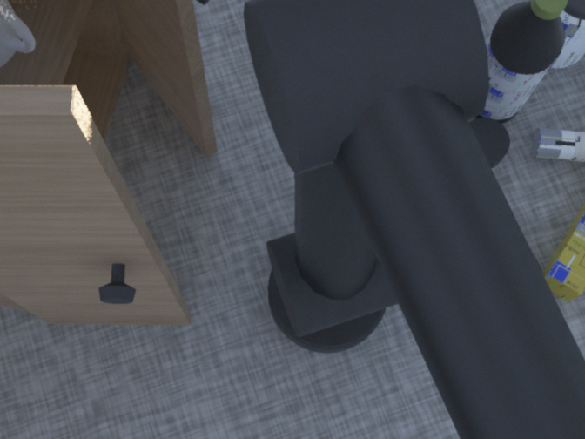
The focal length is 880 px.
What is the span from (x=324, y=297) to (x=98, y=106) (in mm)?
377

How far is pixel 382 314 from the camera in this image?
919 mm

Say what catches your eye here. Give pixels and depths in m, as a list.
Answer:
- bottle [521, 54]: 0.859 m
- battery [563, 145]: 0.976 m

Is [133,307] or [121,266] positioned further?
[133,307]

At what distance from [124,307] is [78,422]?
0.525 ft

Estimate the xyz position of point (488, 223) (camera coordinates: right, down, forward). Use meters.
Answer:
(0.097, 0.002, 0.436)

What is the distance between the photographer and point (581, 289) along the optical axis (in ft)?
3.015

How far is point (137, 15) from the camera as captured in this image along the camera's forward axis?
2.707ft

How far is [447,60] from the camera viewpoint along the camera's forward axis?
0.442 metres

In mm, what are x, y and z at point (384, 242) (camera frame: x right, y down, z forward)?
(47, 12, 450)

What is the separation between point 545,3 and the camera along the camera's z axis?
0.809 metres

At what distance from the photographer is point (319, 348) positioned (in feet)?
2.980

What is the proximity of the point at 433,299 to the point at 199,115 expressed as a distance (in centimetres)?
48.8

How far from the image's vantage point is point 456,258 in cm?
42.9

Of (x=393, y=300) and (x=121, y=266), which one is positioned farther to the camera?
(x=393, y=300)

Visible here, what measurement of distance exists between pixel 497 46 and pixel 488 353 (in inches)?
20.50

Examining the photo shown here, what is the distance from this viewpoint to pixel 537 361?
1.385 feet

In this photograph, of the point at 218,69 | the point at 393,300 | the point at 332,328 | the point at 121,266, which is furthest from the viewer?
the point at 218,69
